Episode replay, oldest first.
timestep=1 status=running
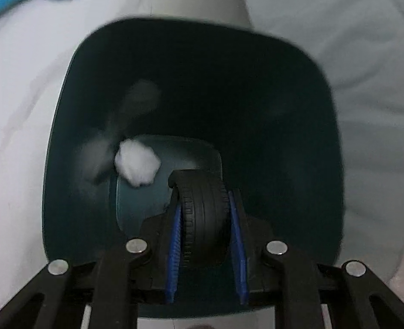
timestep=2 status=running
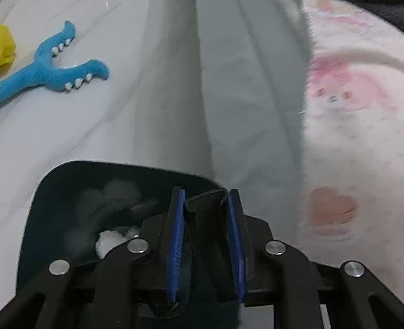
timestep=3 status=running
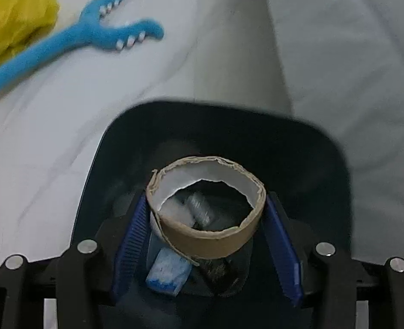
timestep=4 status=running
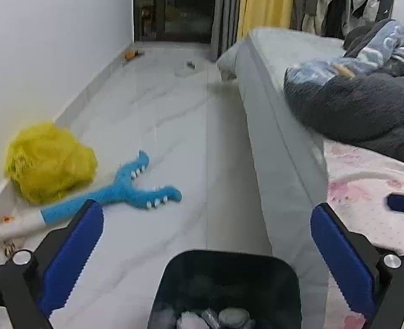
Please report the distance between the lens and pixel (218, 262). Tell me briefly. Close to 454 millimetres.
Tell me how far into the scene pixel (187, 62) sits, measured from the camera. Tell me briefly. That's 1903 millimetres.
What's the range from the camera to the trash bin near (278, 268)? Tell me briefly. Estimated at 427 millimetres.
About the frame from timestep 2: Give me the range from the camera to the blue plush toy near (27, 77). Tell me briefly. Approximately 563 millimetres.
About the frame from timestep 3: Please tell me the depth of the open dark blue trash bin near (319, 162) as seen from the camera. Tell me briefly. Roughly 246 millimetres from the viewpoint.
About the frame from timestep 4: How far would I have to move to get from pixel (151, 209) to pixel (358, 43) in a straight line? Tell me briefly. About 847 millimetres.
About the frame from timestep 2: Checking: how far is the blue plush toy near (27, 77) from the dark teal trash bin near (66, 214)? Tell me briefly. About 479 millimetres apart.
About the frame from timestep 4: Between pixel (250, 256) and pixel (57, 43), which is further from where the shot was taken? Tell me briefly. I think pixel (57, 43).
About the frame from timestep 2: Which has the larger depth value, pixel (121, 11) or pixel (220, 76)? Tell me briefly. Pixel (121, 11) lies farther out.
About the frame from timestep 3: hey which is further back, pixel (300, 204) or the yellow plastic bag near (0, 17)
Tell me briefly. The yellow plastic bag near (0, 17), by depth.
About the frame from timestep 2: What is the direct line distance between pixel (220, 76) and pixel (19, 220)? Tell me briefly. About 512 millimetres apart.
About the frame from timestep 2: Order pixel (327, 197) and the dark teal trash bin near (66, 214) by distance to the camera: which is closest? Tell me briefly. Pixel (327, 197) is in front.
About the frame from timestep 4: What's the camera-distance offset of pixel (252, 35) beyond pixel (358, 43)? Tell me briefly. About 478 millimetres.
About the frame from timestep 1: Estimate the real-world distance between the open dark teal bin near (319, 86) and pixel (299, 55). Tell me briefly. approx 34 millimetres
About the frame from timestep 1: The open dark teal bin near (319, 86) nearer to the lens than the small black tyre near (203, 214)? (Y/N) N
